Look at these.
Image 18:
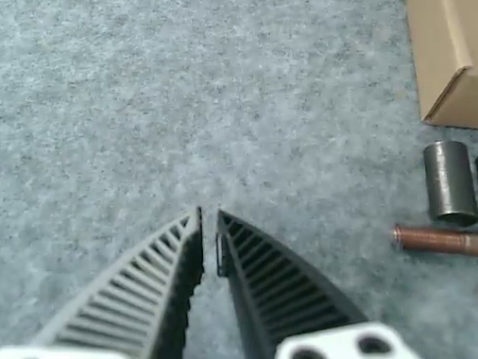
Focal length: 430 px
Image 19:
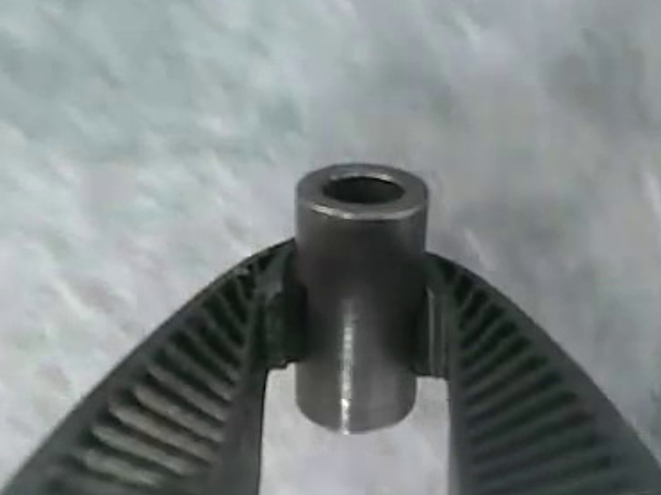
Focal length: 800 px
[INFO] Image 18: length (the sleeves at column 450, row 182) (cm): 3
